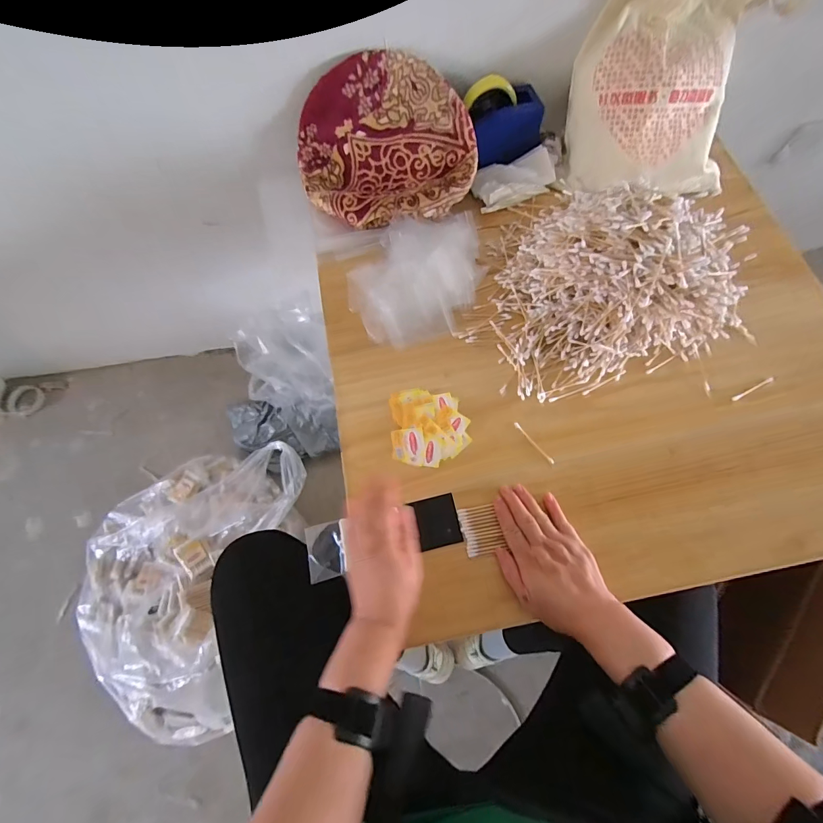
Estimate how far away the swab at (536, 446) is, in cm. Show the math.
Endpoints: (513, 422), (554, 465)
Actual span ≈ 8.0 cm
Span in the image = √((554 - 513)² + (465 - 422)²) = 59 px
Focal length ≈ 390 px
Depth = focal length × actual span / span in the image = 390 × 8.0 / 59 = 52.9 cm
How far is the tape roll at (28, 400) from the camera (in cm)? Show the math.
Endpoints: (5, 400), (46, 400)
Actual span ≈ 12.1 cm
Span in the image = 46 - 5 = 41 px
Depth = focal length × actual span / span in the image = 390 × 12.1 / 41 = 115.1 cm
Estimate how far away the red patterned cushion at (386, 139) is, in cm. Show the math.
Endpoints: (297, 142), (476, 142)
Actual span ≈ 28.5 cm
Span in the image = 476 - 297 = 179 px
Depth = focal length × actual span / span in the image = 390 × 28.5 / 179 = 62.1 cm
